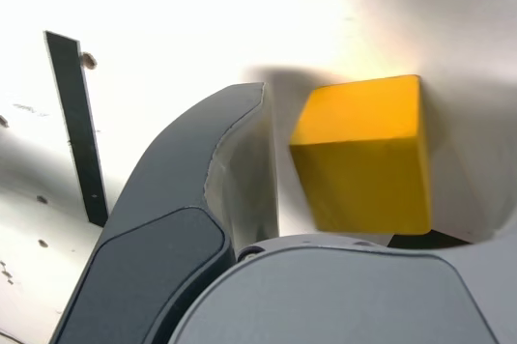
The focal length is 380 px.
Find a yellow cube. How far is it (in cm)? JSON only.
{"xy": [358, 142], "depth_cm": 11.4}
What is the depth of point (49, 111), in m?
0.217
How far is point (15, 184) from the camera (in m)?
0.277
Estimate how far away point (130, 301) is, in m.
0.060
